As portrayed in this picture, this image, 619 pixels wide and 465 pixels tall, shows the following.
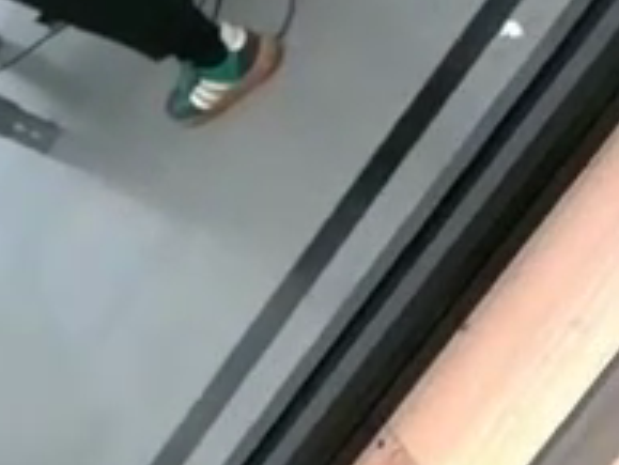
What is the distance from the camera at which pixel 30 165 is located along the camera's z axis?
2.697 meters

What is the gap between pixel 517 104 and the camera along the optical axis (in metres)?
0.253

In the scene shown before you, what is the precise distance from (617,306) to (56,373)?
83.57 inches

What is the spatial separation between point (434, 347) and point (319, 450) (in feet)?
0.133

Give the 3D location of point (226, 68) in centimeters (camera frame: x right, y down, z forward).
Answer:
(-14.2, -30.5, 213.9)

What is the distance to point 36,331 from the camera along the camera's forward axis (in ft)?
7.809

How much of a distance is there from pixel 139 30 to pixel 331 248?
65.1 cm

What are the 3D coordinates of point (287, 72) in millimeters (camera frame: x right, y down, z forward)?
(-28, -290, 2034)

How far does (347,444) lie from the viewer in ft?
0.894

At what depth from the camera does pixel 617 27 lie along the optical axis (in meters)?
0.239

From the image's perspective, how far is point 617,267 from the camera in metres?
0.235

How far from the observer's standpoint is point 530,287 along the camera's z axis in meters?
0.252

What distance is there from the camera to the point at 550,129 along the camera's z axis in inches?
9.67

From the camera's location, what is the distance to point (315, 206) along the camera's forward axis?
5.943 feet

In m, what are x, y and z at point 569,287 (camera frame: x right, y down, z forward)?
(0.062, 0.012, 0.244)

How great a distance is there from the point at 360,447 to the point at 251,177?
5.656ft
